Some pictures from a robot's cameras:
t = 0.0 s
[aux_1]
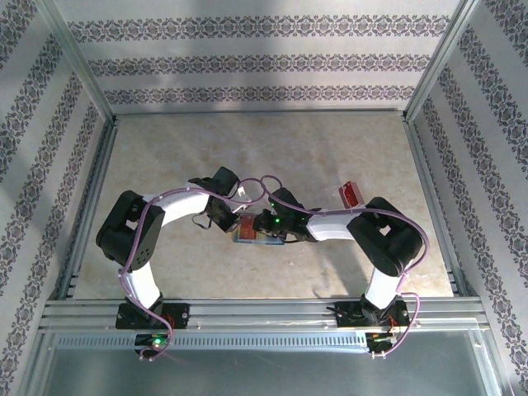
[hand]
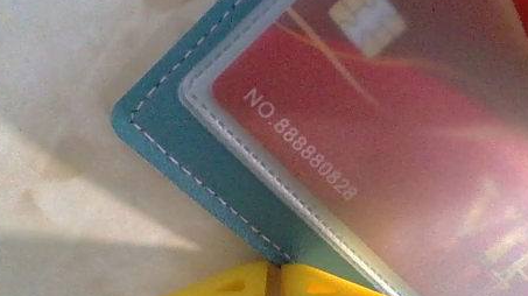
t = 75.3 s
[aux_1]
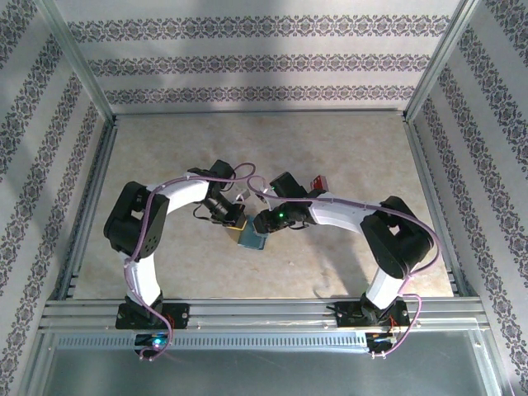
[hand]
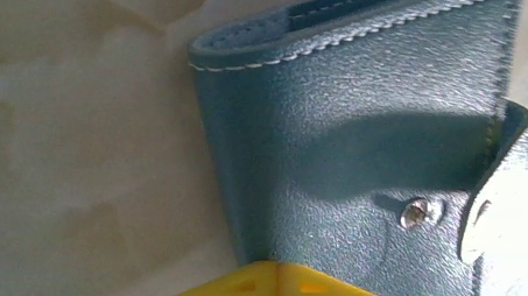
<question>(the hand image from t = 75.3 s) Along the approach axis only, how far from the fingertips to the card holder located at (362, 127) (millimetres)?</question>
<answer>11</answer>
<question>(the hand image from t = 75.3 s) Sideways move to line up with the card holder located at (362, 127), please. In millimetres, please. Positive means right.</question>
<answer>17</answer>
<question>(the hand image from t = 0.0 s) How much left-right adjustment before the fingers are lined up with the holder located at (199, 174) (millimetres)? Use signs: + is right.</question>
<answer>-14</answer>
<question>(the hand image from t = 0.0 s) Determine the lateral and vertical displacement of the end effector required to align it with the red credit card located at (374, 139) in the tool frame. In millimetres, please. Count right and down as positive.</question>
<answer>[17, -32]</answer>
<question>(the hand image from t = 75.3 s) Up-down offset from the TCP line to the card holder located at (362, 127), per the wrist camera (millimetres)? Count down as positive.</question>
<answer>-31</answer>
